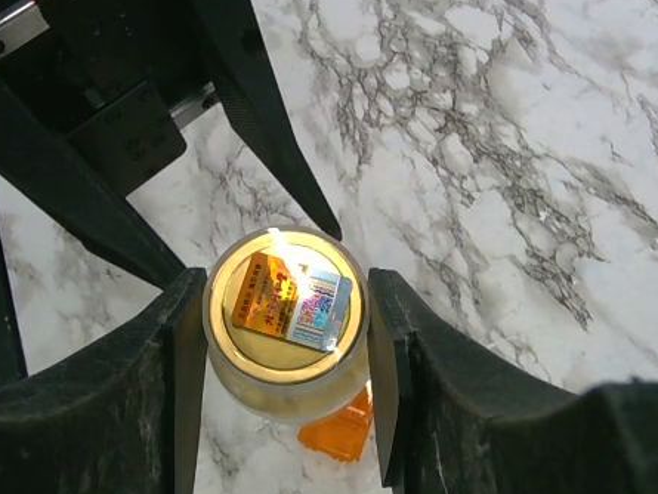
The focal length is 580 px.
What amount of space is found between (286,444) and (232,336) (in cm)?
28.0

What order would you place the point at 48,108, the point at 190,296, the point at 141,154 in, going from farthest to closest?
the point at 141,154 > the point at 48,108 > the point at 190,296

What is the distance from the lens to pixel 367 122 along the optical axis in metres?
0.489

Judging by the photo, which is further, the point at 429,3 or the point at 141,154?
the point at 429,3

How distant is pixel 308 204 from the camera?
0.221 m

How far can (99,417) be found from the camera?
0.069 m

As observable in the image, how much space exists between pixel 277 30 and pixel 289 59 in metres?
0.038

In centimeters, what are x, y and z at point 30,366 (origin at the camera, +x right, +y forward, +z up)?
(-21.4, 41.6, -8.5)

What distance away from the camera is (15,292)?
0.440 metres

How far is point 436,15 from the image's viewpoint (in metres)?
0.534

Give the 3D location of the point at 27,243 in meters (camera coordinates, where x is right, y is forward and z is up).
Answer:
(-0.239, 0.455, 0.003)

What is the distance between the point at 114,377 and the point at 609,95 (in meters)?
0.515

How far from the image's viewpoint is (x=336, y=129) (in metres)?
0.487

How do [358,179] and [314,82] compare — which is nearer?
[358,179]

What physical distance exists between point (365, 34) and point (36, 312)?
365 mm

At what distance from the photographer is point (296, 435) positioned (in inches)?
15.46

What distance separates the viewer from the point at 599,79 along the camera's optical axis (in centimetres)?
49.9

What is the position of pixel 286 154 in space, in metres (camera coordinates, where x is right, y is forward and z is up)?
(-0.016, 0.209, 0.034)

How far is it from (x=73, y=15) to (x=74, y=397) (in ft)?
0.457

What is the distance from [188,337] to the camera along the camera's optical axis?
0.116 m

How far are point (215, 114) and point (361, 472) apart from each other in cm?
30.7

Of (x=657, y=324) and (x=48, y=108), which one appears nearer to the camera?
(x=48, y=108)

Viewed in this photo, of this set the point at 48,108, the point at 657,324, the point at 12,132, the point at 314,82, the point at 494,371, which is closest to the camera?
the point at 494,371
